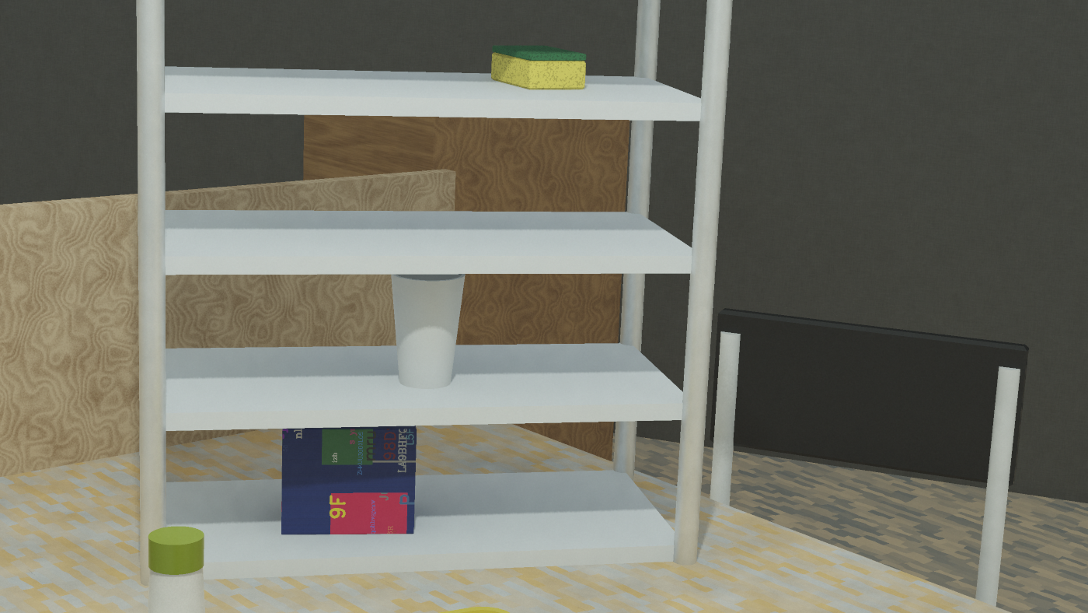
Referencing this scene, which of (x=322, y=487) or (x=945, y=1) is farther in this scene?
(x=945, y=1)

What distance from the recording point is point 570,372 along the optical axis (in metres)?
1.69

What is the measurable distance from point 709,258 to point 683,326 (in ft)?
10.47

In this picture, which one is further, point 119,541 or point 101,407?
point 101,407

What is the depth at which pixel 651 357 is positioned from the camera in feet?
15.73

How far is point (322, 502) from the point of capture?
161.0 centimetres

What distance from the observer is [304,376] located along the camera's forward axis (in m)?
1.63

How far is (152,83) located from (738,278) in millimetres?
3340

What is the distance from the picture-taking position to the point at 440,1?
15.799 feet

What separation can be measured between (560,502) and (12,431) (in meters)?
0.55

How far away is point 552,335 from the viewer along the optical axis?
12.538ft

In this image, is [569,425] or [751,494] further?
[751,494]

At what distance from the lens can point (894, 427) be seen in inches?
96.66

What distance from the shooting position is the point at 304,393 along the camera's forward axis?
1.58 meters

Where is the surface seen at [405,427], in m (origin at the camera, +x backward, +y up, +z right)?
(-1.611, -0.108, -0.124)

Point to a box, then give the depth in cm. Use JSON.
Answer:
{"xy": [348, 480], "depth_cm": 160.9}

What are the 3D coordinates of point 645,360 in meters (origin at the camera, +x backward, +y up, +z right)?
(-1.744, -0.052, 0.098)

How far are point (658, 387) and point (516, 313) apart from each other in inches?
82.67
